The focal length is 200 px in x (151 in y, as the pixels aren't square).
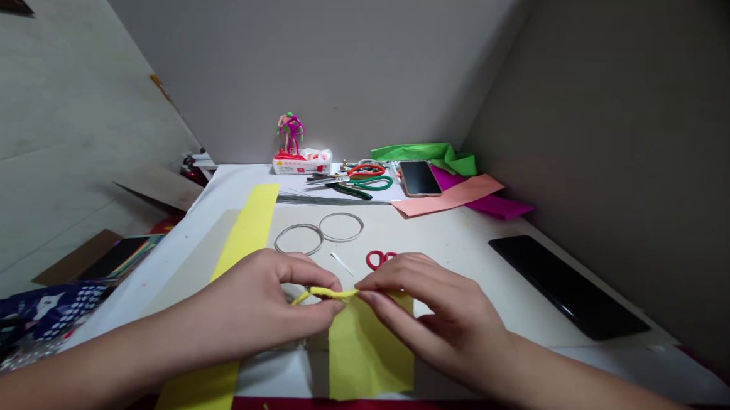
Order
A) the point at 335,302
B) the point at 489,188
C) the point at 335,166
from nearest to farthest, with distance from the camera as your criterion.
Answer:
the point at 335,302 → the point at 489,188 → the point at 335,166

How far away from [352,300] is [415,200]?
329 mm

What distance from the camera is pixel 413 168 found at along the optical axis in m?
0.82

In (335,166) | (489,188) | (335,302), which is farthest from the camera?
(335,166)

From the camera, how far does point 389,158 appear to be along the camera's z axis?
610 millimetres

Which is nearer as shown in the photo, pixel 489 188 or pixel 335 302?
pixel 335 302

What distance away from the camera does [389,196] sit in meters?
0.47

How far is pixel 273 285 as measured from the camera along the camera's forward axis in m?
0.13

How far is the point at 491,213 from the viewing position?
416 mm

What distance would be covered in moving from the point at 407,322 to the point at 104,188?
1.76 meters

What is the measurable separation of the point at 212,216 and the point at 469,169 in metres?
0.61

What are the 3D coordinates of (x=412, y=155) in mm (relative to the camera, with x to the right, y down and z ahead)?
(138, -201, 606)

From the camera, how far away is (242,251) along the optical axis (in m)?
0.30

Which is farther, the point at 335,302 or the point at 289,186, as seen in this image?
the point at 289,186

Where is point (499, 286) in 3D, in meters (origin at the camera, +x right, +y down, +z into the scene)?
(0.178, 0.145, 0.297)

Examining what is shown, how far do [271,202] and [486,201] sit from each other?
0.46m

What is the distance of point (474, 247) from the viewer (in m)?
0.35

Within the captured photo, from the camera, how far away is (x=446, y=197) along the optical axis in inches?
18.34

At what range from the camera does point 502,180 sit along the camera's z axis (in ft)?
1.58

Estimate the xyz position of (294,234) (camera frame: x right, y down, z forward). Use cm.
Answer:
(-12.6, 6.8, 33.6)

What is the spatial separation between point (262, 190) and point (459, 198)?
0.46 metres

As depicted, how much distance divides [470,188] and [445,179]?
0.06m
